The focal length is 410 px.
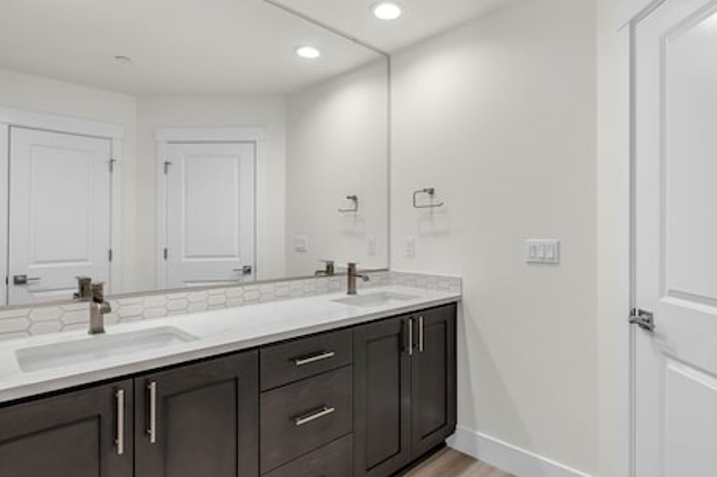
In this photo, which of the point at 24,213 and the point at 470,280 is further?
the point at 470,280

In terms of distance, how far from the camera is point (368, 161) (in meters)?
2.73

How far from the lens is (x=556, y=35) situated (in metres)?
1.91

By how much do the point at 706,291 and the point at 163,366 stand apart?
167 centimetres

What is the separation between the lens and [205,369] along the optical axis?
1387 millimetres

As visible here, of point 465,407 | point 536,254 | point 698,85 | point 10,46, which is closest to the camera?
point 698,85

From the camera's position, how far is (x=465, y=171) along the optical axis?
2.29 metres

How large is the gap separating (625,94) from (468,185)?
3.03 feet

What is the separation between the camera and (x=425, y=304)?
85.4 inches

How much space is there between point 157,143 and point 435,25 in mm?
1646

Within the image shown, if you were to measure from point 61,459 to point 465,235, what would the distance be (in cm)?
190

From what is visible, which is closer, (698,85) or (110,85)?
(698,85)

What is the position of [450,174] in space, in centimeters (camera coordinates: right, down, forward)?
(56, -38, 238)

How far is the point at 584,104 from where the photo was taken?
1797mm

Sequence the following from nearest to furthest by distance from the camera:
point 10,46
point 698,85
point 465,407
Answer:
point 698,85
point 10,46
point 465,407

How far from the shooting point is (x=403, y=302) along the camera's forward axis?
216cm

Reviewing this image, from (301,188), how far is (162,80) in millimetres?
837

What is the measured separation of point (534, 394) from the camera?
2001 millimetres

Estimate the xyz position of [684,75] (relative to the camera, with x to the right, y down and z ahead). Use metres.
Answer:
(1.06, -0.53, 1.21)

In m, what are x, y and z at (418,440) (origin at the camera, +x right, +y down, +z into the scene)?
(0.33, 1.07, 2.13)

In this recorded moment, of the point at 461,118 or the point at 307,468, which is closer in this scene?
the point at 307,468

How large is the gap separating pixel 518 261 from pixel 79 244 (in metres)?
1.94

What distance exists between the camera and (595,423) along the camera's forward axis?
1.76 meters
